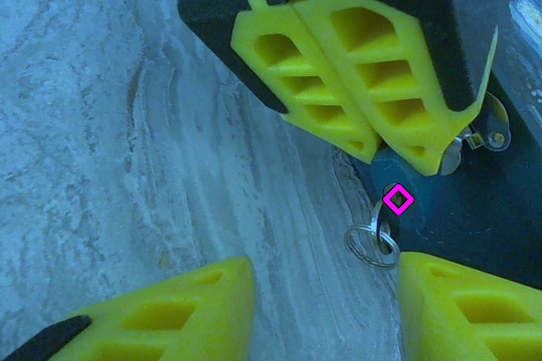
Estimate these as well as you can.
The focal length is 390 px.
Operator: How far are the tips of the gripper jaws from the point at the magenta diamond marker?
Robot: Approx. 3.4 cm
